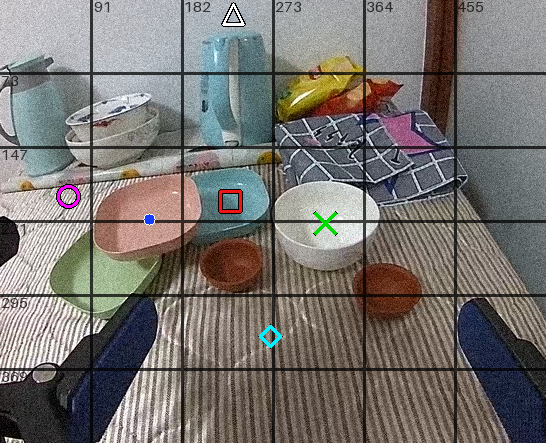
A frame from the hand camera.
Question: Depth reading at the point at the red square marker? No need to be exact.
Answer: approximately 522 mm

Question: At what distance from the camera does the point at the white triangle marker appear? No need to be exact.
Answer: approximately 622 mm

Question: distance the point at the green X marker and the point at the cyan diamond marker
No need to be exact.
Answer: approximately 163 mm

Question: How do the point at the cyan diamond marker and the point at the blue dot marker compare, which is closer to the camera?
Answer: the point at the cyan diamond marker

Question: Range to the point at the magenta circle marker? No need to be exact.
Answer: approximately 583 mm

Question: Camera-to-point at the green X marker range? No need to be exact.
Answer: approximately 446 mm

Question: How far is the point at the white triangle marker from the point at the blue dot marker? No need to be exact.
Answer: approximately 442 mm

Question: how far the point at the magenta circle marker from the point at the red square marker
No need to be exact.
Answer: approximately 321 mm

